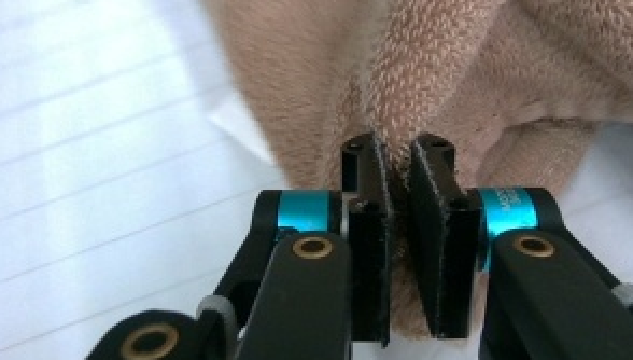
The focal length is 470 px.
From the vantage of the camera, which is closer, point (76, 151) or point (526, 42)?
point (526, 42)

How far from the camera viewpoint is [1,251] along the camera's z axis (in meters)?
0.147

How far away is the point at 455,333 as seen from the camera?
0.277 ft

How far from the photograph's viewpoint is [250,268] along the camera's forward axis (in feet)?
0.250

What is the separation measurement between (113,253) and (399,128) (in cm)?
9.1

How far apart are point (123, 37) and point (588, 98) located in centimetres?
15.2

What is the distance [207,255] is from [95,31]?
0.098 meters

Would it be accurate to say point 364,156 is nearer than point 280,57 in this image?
Yes

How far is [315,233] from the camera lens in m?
0.076

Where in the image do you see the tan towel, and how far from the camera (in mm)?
(556, 16), 123 mm

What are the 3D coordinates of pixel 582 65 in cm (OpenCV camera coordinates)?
(6.5, -2.8, 10.9)

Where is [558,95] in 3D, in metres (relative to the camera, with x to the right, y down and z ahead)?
(0.063, -0.022, 0.116)

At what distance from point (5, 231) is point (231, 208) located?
0.233ft

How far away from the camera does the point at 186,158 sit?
148mm

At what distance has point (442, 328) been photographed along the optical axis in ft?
0.277

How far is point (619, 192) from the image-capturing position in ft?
0.405

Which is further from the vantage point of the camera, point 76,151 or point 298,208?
point 76,151

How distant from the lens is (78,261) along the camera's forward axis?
142 mm
